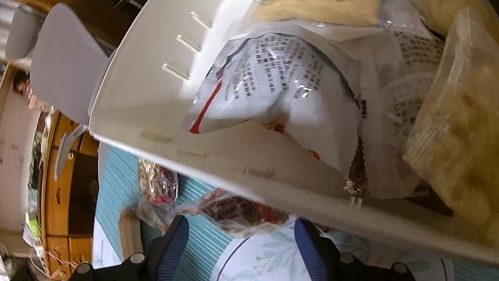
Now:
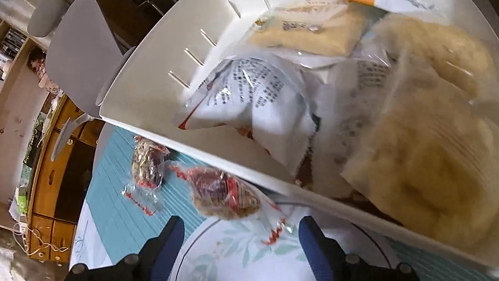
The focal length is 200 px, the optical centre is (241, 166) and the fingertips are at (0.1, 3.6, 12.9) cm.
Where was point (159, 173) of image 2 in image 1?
[174, 186]
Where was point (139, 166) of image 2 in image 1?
[148, 181]
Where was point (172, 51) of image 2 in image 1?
[163, 40]
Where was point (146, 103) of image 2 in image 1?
[145, 106]
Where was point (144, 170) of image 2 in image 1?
[155, 185]
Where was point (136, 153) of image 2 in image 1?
[142, 167]
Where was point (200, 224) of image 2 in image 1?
[233, 238]
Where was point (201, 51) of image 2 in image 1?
[195, 36]
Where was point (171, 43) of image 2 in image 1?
[158, 33]
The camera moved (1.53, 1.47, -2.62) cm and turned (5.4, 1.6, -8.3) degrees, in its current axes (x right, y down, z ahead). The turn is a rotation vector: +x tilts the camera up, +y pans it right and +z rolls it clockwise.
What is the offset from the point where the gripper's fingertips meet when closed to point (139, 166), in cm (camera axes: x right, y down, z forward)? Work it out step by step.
In image 1: (148, 181)
Lens distortion: small
Corrected for the turn = (148, 181) rotated by (-5.4, -1.6, 8.3) degrees = (138, 186)
Shift in y = 186 - 166 = 20 px
Pixels from centre = 186 - 166 = 20 px
Depth = (focal length × move down - pixels from centre × move ahead) / shift = (200 × 1.47 - 20 × (-2.62)) / 20 = (294 - (-52.4)) / 20 = 346.4 / 20 = 17.3 cm
Right of the camera ≈ -9.7 cm
Down from the camera ≈ 0.1 cm
Offset = (right, down, depth) - fingertips = (-9.7, 0.1, 17.3) - (0.1, 3.6, 12.9) = (-9.8, -3.5, 4.4) cm
Is that point where the fingertips would close? no
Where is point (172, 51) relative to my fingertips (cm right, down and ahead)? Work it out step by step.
In image 1: (163, 40)
Lens distortion: too large to triangulate
Depth ≈ 19.3 cm
Right of the camera ≈ -7.9 cm
Down from the camera ≈ -13.2 cm
Offset = (right, down, depth) - fingertips = (-7.9, -13.2, 19.3) - (0.1, 3.6, 12.9) = (-8.0, -16.8, 6.4) cm
Is that point where the fingertips would close? no
